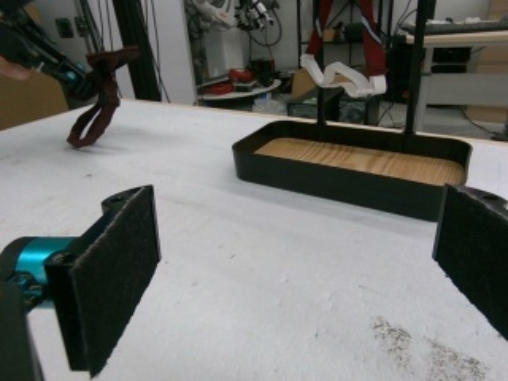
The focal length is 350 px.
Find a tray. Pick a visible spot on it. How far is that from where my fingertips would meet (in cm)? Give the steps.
Where the fingertips would meet: pixel (287, 209), depth ≈ 11.2 cm
Tray: pixel (357, 175), depth ≈ 26.5 cm
Forward = object depth − fingertip depth = 26.5 − 11.2 = 15.3 cm
Right of the fingertips ≈ 6.6 cm
Down from the fingertips ≈ -1.7 cm
Total distance = √(forward² + right² + down²) = √(15.3² + 6.6² + (-1.7)²) = 16.7 cm
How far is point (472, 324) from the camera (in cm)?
17.2
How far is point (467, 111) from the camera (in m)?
2.300
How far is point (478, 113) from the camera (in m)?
2.263
